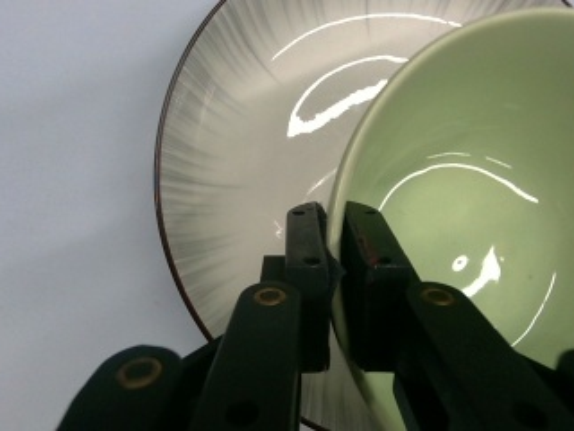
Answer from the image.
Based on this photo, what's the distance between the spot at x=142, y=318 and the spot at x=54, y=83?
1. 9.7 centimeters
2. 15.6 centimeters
1
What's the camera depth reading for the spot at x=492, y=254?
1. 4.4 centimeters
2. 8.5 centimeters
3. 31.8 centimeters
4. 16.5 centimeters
4
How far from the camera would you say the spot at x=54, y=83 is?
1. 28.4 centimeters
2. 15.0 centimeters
2
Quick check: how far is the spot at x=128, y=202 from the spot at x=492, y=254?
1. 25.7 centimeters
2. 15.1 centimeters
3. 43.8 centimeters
2
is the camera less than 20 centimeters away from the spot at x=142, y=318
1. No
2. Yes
2
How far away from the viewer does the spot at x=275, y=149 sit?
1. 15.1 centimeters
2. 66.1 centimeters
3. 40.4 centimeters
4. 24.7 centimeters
1
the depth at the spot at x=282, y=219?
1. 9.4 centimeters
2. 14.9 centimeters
2
